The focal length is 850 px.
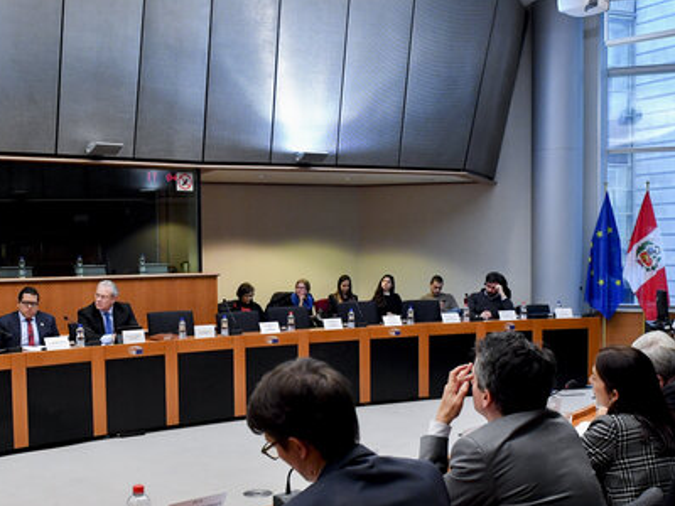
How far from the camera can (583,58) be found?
12.1 m

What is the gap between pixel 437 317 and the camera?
913 centimetres

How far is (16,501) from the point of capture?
5.30 m

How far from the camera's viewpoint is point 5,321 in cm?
695

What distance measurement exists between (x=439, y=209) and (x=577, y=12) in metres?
5.29

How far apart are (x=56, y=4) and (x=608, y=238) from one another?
7.33 meters

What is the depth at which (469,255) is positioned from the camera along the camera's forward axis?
41.4 feet

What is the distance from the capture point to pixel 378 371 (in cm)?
852

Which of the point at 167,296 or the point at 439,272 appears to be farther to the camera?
the point at 439,272

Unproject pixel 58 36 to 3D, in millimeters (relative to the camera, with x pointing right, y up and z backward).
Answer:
(-2873, 2219, -8910)

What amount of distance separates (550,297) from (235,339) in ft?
18.3

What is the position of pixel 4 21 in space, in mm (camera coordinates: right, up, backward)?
(-3306, 2291, -8595)

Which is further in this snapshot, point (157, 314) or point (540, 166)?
point (540, 166)

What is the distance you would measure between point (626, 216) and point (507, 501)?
10456 mm

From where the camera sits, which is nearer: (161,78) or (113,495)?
(113,495)

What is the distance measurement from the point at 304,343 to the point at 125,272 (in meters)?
2.92

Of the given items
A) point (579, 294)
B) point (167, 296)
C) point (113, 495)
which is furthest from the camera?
point (579, 294)

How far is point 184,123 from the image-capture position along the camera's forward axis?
978cm

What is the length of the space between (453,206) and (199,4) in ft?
16.4

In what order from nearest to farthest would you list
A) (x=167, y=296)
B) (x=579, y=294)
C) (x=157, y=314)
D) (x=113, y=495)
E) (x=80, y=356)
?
1. (x=113, y=495)
2. (x=80, y=356)
3. (x=157, y=314)
4. (x=167, y=296)
5. (x=579, y=294)

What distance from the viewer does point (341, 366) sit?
8.24 meters

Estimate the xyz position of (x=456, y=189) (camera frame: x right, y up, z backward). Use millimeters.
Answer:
(1763, 926, -12791)

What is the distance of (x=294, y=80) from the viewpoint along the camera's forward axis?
1032 cm
